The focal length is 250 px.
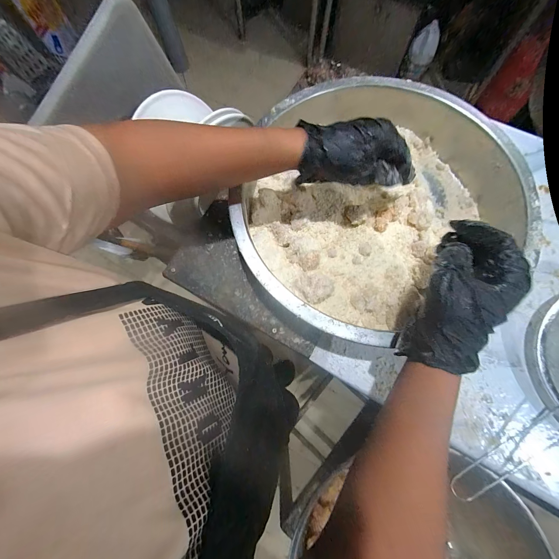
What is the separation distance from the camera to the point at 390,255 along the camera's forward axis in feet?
1.139

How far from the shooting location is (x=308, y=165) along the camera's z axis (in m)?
0.259

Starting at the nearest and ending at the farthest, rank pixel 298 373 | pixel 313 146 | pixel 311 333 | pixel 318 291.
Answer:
pixel 313 146
pixel 318 291
pixel 311 333
pixel 298 373

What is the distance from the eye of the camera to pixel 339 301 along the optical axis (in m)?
0.307

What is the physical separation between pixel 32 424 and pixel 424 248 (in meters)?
0.400

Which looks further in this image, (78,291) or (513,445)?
(513,445)

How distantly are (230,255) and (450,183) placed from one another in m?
0.368

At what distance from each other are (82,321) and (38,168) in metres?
0.118

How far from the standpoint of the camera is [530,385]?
0.318m

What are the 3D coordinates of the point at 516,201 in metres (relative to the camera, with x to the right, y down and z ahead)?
(0.303, -0.099, 0.319)

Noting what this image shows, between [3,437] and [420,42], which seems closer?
[3,437]

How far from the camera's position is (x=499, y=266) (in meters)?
0.210

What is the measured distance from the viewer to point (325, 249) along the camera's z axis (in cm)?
33.8

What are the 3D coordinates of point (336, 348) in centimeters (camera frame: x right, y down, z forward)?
(7.7, 9.3, 33.8)

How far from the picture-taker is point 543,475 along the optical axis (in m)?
0.294

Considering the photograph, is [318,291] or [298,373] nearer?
[318,291]

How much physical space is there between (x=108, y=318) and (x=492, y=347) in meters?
0.437

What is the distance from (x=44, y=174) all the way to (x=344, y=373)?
35.9 cm

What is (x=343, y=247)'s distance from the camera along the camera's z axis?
339 mm

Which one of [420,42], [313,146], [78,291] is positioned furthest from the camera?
[420,42]

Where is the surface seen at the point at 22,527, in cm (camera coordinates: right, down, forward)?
(-11.3, 10.9, 11.0)

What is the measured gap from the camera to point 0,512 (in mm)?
108

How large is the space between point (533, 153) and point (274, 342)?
41.38 inches
